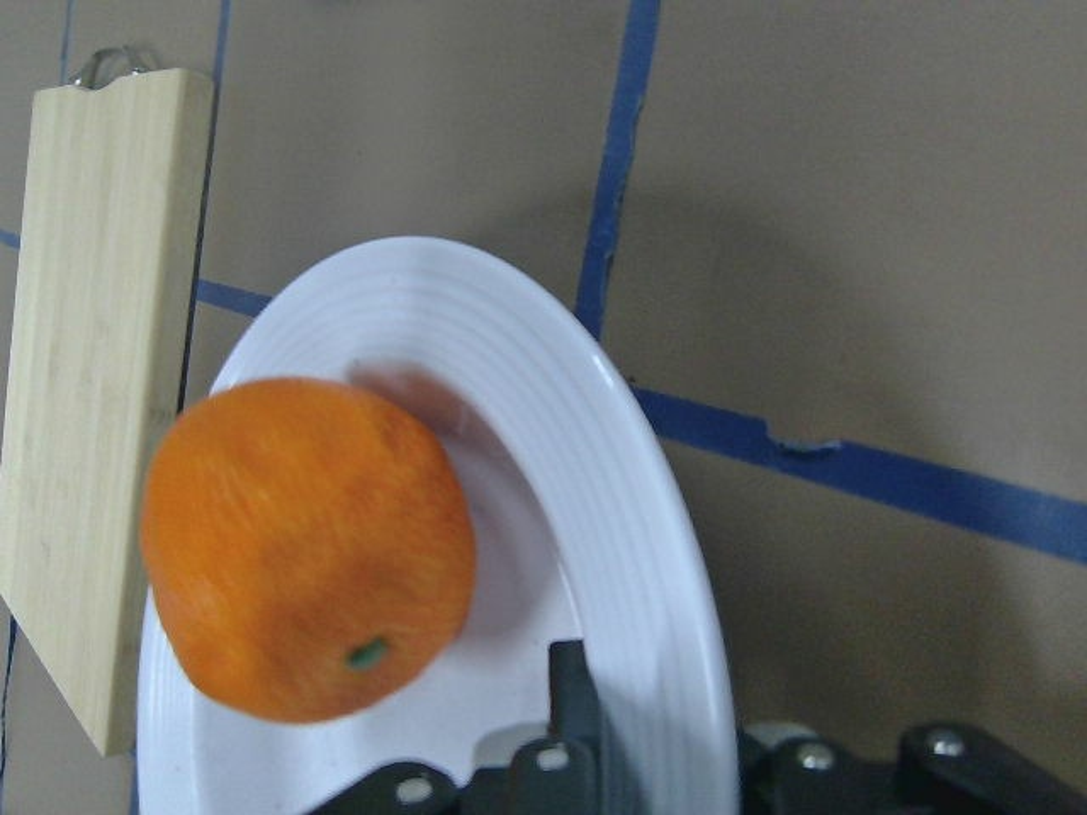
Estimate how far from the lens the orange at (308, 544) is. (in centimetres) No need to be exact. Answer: 16cm.
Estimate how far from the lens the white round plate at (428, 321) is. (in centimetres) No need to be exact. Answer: 17cm.
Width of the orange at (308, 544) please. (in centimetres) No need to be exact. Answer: 7cm.
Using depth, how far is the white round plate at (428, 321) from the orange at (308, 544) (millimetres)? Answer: 53mm.
